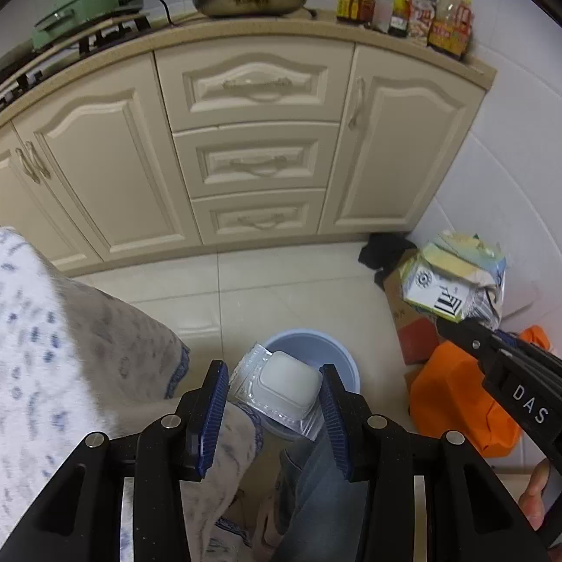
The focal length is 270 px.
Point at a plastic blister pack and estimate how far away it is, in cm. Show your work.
Position in the image: (286, 391)
Edge pixels: (268, 417), (297, 359)
Span in pixels = sqrt((297 - 268)^2 + (417 - 359)^2) = 65 px
True span: about 3.2 cm
Depth = focal length * true span / span in pixels = 270 * 3.2 / 65 = 13.3 cm
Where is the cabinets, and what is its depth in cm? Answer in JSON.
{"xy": [254, 160], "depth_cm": 61.5}
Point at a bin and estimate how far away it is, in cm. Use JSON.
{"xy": [306, 346], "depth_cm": 65.4}
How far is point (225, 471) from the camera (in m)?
0.179
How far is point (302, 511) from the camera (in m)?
0.254
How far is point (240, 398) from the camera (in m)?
0.123
